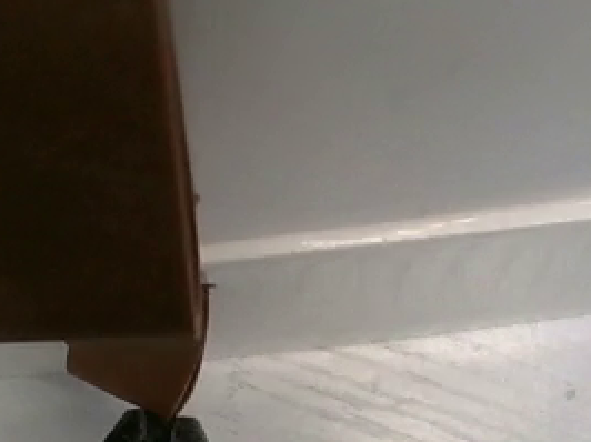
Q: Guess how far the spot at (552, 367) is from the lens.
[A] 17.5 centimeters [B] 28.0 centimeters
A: A
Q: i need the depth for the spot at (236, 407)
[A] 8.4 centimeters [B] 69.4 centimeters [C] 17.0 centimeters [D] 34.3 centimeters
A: C
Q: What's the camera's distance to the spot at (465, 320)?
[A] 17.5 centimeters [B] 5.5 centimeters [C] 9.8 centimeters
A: A
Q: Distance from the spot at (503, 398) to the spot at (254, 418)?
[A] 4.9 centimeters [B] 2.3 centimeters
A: A
